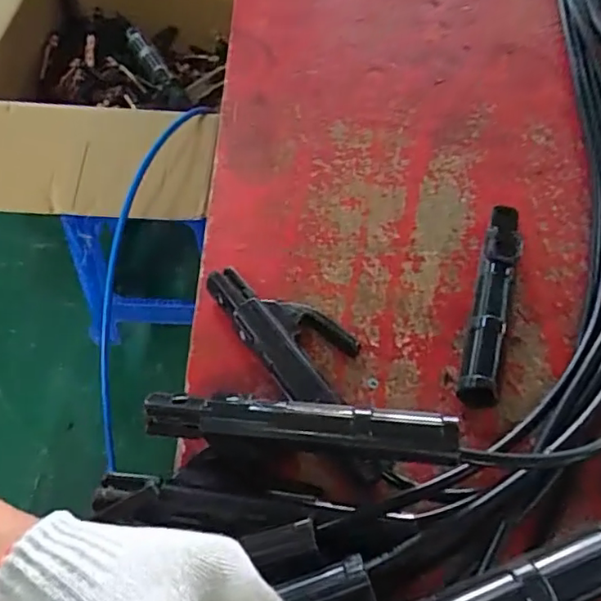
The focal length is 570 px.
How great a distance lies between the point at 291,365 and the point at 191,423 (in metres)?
0.080

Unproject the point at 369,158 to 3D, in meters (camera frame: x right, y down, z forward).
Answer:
(0.067, -0.140, 0.557)

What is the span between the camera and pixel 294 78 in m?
0.629

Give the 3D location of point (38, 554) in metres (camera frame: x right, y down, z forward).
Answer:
(-0.102, 0.099, 0.224)

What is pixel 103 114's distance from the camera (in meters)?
0.742

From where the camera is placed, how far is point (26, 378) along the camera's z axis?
51.25 inches

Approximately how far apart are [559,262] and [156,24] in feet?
2.976

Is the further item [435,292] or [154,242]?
[154,242]

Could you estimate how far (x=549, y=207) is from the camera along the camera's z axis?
0.522 m

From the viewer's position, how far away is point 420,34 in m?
0.677

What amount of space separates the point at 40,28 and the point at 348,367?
0.870 m

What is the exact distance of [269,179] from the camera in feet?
1.761

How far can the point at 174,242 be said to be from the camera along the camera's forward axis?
1454 millimetres

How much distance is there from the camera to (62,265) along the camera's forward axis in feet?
4.475

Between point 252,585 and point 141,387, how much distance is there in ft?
3.564

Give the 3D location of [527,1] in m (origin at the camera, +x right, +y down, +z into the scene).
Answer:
(0.288, -0.379, 0.715)

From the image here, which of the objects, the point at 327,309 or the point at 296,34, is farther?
the point at 296,34

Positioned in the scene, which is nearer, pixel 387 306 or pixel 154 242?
pixel 387 306

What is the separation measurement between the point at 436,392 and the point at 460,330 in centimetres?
5.7

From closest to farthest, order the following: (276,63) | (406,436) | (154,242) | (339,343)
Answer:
(406,436) < (339,343) < (276,63) < (154,242)

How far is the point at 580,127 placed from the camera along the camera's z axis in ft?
1.895

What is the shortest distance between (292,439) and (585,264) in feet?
1.011

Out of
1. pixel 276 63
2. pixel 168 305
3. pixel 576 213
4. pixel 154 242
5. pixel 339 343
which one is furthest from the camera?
pixel 154 242
